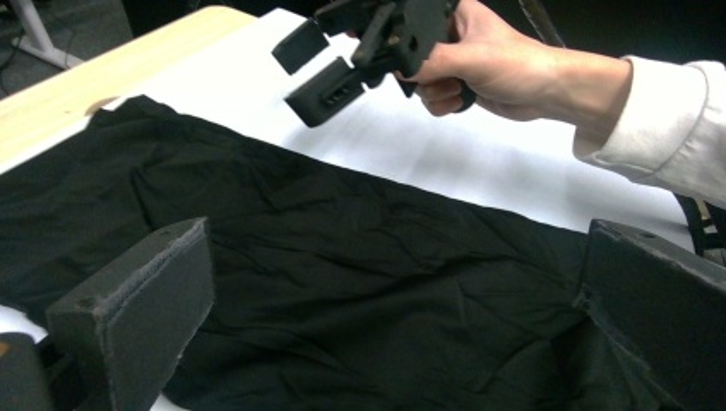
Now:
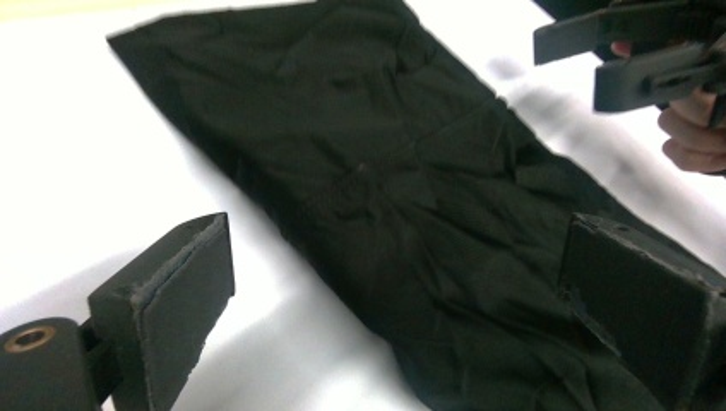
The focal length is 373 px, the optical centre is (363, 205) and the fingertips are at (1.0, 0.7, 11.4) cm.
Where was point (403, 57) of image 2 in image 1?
[164, 146]
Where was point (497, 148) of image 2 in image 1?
[249, 187]
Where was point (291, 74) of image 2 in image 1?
[61, 206]
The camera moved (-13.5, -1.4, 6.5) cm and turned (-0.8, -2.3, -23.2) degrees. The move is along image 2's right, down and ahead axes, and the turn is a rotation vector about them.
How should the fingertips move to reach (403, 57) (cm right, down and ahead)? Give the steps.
Match in image 1: (164, 146)
Lens distortion: small
Corrected for the turn = (164, 146) rotated by (0.8, 2.3, 23.2) degrees = (221, 72)
Parallax in x = 221 - 403 = -182 px
Pixels from centre = 221 - 363 = -142 px
Depth = (focal length × move right - pixels from centre × move ahead) / parallax = (373 × (-13.5) - (-142) × 6.5) / (-182) = (-5035.5 - (-923)) / (-182) = -4112.5 / (-182) = 22.6 cm
Right of the camera = (x - centre x) × depth / focal length = (403 - 363) × 22.6 / 373 = 2.4 cm
Down from the camera = (y - centre y) × depth / focal length = (57 - 205) × 22.6 / 373 = -9.0 cm
Offset = (right, down, depth) - fingertips = (2.4, -9.0, 22.6) - (1.0, 0.7, 11.4) = (1.4, -9.7, 11.2) cm
Is that point where the fingertips would close? no
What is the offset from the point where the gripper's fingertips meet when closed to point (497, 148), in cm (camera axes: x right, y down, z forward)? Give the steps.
Match in image 1: (249, 187)
Lens distortion: small
Corrected for the turn = (249, 187) rotated by (0.8, 2.3, 23.2) degrees = (282, 142)
Parallax in x = 282 - 497 = -215 px
Pixels from centre = 282 - 363 = -81 px
Depth = (focal length × move right - pixels from centre × move ahead) / parallax = (373 × (-13.5) - (-81) × 6.5) / (-215) = (-5035.5 - (-526.5)) / (-215) = -4509 / (-215) = 21.0 cm
Right of the camera = (x - centre x) × depth / focal length = (497 - 363) × 21.0 / 373 = 7.5 cm
Down from the camera = (y - centre y) × depth / focal length = (148 - 205) × 21.0 / 373 = -3.2 cm
Offset = (right, down, depth) - fingertips = (7.5, -3.2, 21.0) - (1.0, 0.7, 11.4) = (6.5, -3.9, 9.6) cm
Is that point where the fingertips would close? no
